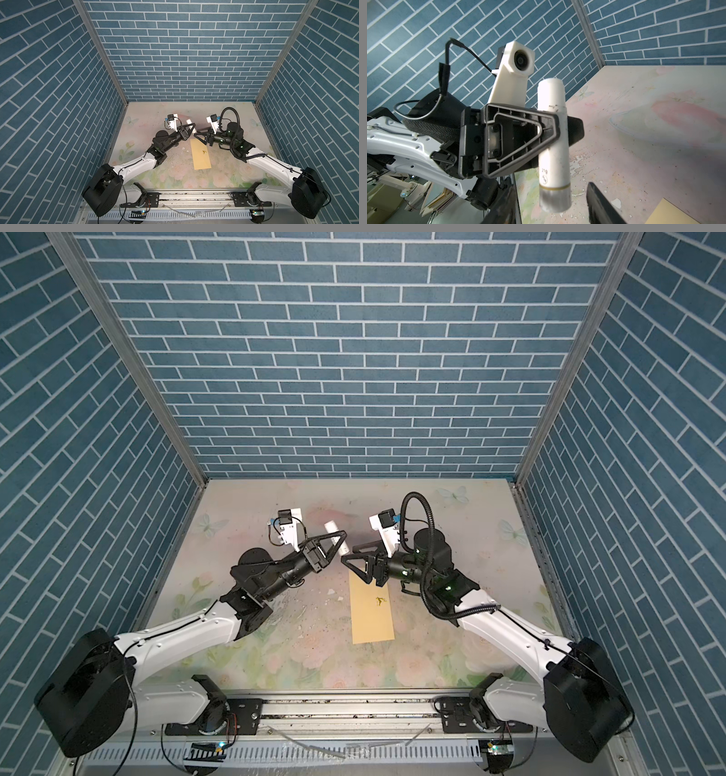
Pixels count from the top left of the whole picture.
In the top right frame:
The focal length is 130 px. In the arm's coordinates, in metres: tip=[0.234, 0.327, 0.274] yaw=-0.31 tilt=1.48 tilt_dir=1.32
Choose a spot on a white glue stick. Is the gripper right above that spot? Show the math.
White glue stick: at (555, 158)
Where the gripper would land: (548, 189)
Gap right in the image ≈ 0.016 m
Gap up in the image ≈ 0.009 m
Image right, in the arm's axes = (cos(yaw), sin(yaw)) = (cos(-0.31), sin(-0.31)) = (0.952, -0.305)
Image up, in the arm's axes = (-sin(yaw), cos(yaw)) = (0.305, 0.952)
Move = gap right × image right + gap up × image up = 0.016 × (0.952, -0.305) + 0.009 × (0.305, 0.952) = (0.018, 0.004) m
New position = tip + move = (0.234, 0.327) + (0.018, 0.004) = (0.252, 0.331) m
Length of the move = √(0.018² + 0.004²) = 0.018 m
Lined up (within 0.02 m)? 0.018 < 0.02, so yes
